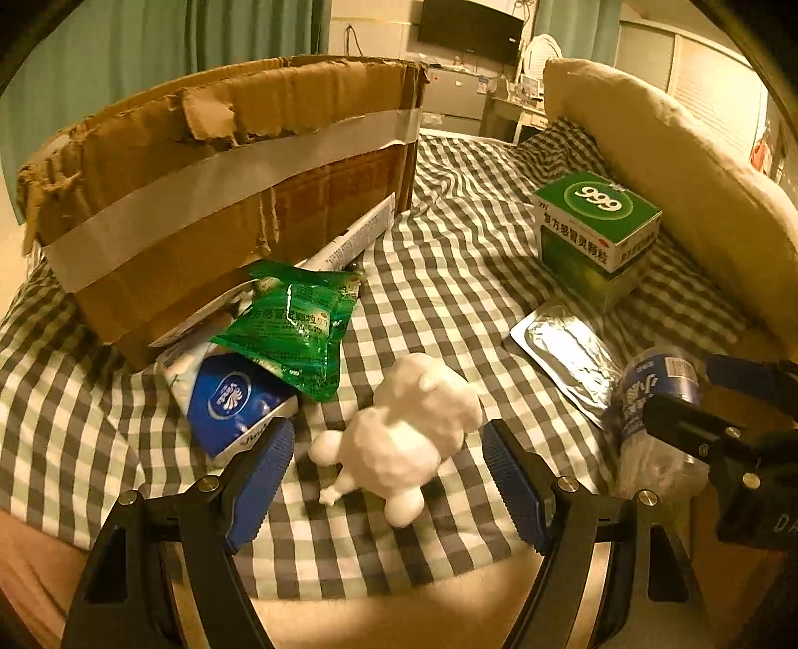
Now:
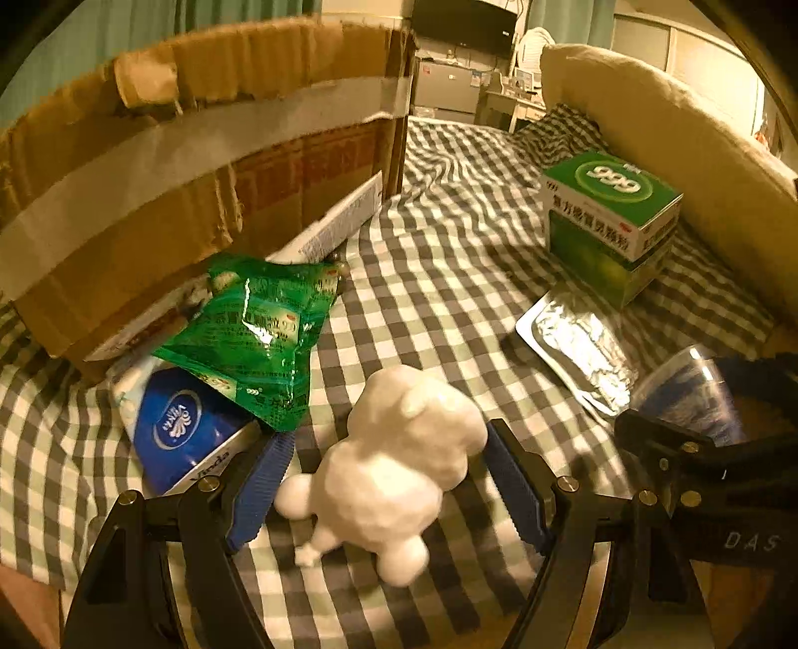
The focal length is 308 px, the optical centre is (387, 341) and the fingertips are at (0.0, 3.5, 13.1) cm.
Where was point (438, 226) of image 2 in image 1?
[442, 239]
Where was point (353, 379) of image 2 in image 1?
[371, 367]
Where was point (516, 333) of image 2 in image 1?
[510, 337]
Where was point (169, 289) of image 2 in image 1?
[222, 289]
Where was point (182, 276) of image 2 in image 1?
[226, 279]
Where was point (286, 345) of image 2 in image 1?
[320, 337]
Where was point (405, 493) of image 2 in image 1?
[414, 449]
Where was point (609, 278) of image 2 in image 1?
[591, 286]
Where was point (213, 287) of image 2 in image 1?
[257, 289]
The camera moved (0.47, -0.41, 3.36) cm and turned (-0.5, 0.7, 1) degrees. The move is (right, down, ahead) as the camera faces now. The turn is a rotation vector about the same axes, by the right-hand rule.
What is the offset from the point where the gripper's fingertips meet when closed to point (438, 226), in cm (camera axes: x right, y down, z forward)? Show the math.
Match in image 1: (442, 239)
Lens distortion: small
Without the rotation = (442, 239) rotated by (0.5, -0.7, -1) degrees = (436, 235)
Disparity in y = 235 − 226 = 9 px, too small to triangulate
Depth ≈ 21.5 cm
Right of the camera ≈ 3.8 cm
Down from the camera ≈ -8.5 cm
Offset = (right, down, depth) − fingertips = (3.8, -8.5, 21.5) − (0.0, 3.5, 13.1) = (3.8, -12.0, 8.4) cm
If I closed now, would that point be between the fingertips? no
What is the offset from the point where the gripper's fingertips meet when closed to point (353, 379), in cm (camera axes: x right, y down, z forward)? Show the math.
Match in image 1: (371, 367)
Lens distortion: small
Without the rotation = (371, 367) rotated by (0.5, -0.7, -1) degrees = (368, 365)
Disparity in x = 368 − 353 = 15 px
Pixels from centre = 368 − 387 = -19 px
Depth = (focal length × move right − pixels from centre × move ahead) / disparity = (308 × 0.47 − (-19) × 3.36) / 15 = (144.76 − (-63.84)) / 15 = 208.6 / 15 = 13.9 cm
Right of the camera = (x − centre x) × depth / focal length = (353 − 387) × 13.9 / 308 = -1.5 cm
Down from the camera = (y − centre y) × depth / focal length = (379 − 341) × 13.9 / 308 = 1.7 cm
Offset = (right, down, depth) − fingertips = (-1.5, 1.7, 13.9) − (0.0, 3.5, 13.1) = (-1.5, -1.8, 0.8) cm
If I closed now, would that point be between the fingertips? maybe
